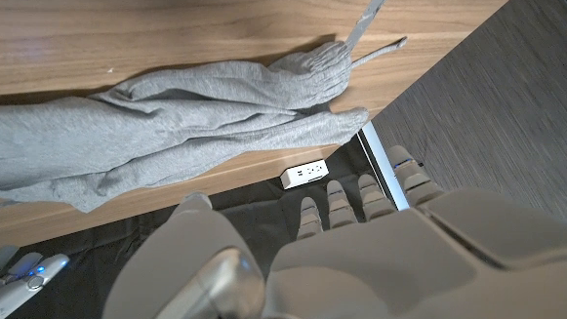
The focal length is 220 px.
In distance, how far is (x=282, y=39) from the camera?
224mm

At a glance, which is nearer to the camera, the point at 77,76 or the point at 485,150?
the point at 77,76

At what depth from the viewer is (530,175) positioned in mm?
1054

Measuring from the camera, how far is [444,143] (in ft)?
4.15

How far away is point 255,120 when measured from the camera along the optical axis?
0.890 ft

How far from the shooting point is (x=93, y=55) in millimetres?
171

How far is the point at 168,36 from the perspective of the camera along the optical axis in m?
0.18

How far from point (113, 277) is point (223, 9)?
0.61 m

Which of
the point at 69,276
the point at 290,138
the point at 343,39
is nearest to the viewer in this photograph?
the point at 343,39

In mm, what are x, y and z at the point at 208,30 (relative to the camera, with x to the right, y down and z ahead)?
(-63, -99, 188)

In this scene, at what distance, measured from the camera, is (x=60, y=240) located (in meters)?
0.51

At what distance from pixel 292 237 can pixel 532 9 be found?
60.27 inches

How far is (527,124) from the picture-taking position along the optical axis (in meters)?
1.07

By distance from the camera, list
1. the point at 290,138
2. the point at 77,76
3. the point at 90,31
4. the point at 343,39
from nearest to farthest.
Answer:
the point at 90,31 → the point at 77,76 → the point at 343,39 → the point at 290,138

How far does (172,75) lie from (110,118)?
0.06m

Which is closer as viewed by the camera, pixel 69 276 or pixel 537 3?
pixel 69 276

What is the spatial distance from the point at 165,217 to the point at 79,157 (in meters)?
0.38

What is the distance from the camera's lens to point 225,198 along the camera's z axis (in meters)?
0.64

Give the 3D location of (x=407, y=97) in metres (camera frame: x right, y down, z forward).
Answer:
(0.766, -0.350, 1.382)

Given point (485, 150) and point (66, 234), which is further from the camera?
point (485, 150)

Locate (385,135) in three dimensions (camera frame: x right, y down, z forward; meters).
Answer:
(0.683, -0.145, 1.471)

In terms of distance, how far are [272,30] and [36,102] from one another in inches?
8.49

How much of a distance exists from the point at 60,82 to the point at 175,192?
37.0 centimetres
